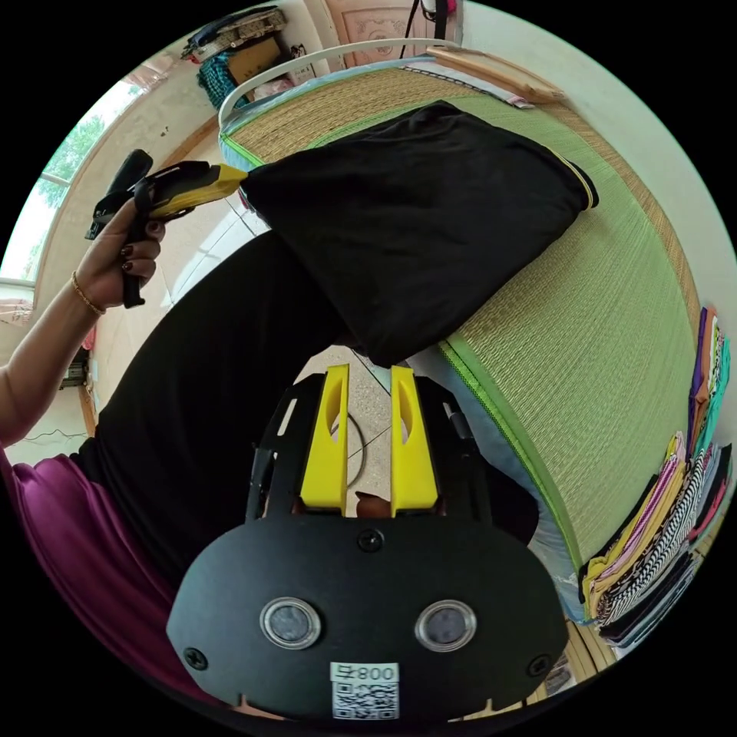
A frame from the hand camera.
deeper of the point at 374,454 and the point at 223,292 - the point at 374,454
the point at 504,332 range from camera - 20.3 cm
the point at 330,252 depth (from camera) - 19.3 cm
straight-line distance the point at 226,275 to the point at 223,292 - 2.2 cm
